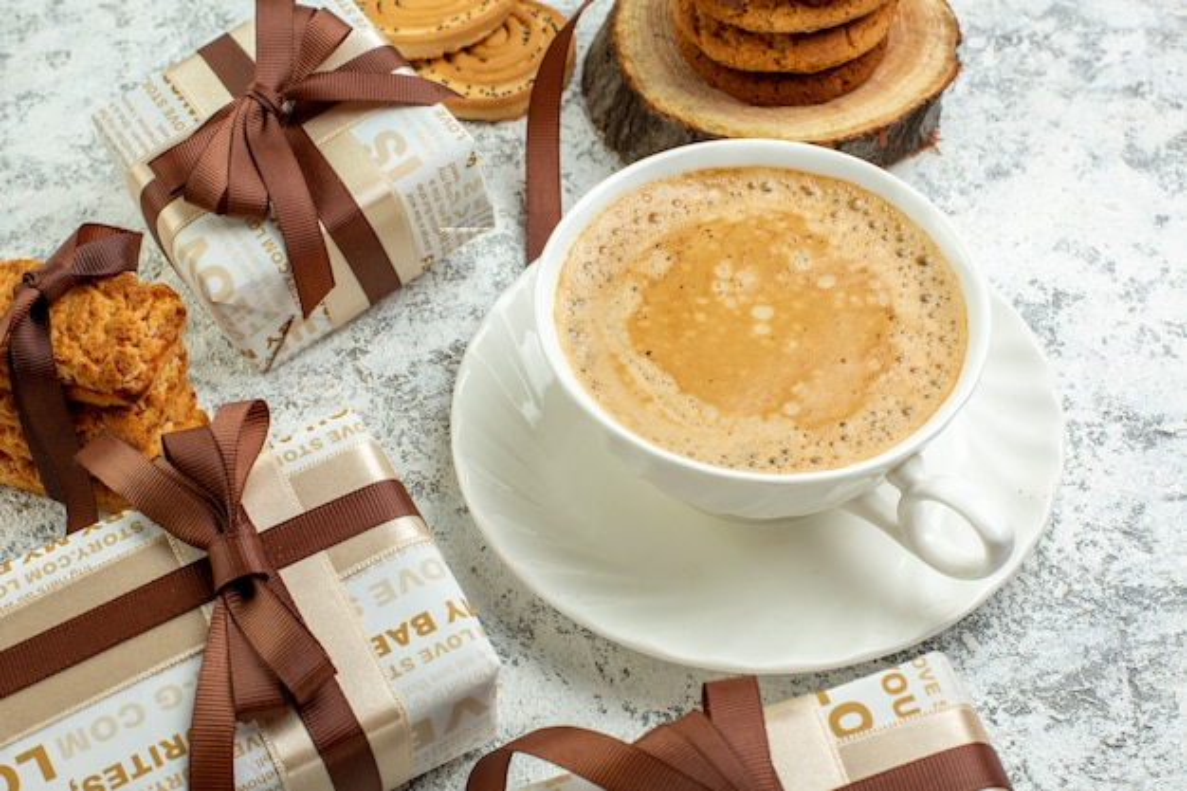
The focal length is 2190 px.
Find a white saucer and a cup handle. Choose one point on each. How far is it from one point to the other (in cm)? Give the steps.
White saucer: pixel (730, 564), depth ≈ 53.6 cm
Cup handle: pixel (931, 524), depth ≈ 52.1 cm
Difference across the image ≈ 4.8 cm
Depth difference = 53.6 − 52.1 = 1.5 cm
Total distance = √(difference across the image² + depth difference²) = √(4.8² + 1.5²) = 5.0 cm
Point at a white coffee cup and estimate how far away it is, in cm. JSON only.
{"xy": [829, 482], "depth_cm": 49.5}
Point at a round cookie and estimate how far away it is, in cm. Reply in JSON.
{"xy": [784, 82], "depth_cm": 62.1}
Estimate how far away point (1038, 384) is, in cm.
55.9
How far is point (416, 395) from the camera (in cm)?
59.6
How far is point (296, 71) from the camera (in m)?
0.595
